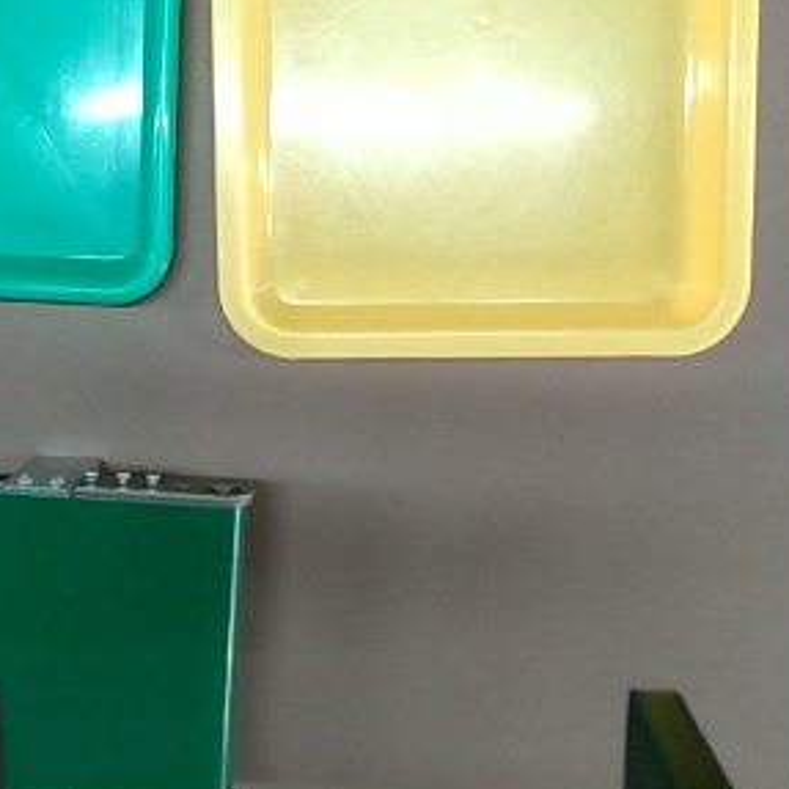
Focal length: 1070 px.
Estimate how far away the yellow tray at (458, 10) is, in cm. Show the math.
Actual size: about 26.3 cm
Edges: (215, 10), (757, 10)
Apparent size = 757 - 215 = 542 px
Depth = focal length * actual size / apparent size = 1070 * 26.3 / 542 = 51.9 cm
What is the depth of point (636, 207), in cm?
55.3
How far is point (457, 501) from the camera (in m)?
0.567
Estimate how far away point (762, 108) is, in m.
0.549
